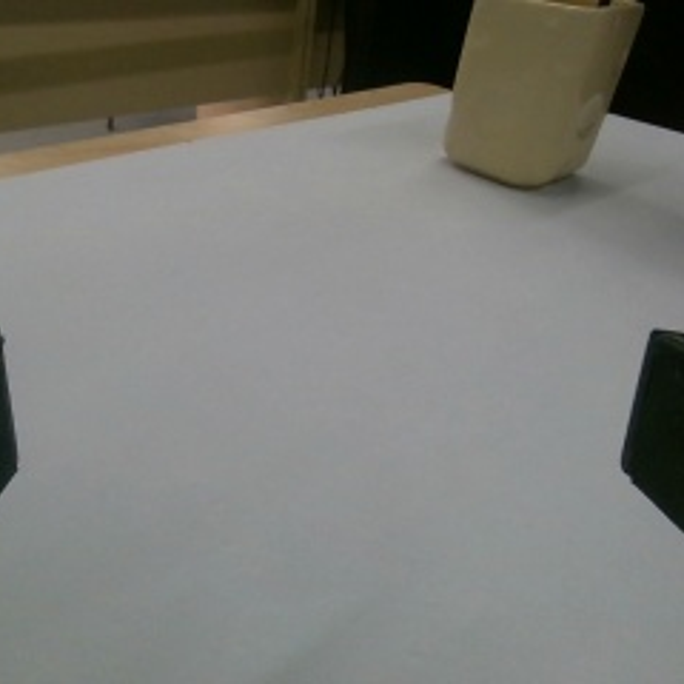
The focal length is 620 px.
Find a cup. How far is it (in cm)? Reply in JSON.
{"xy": [545, 47], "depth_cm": 36.5}
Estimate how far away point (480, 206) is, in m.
0.390
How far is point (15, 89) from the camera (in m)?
1.474
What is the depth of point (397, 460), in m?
0.211
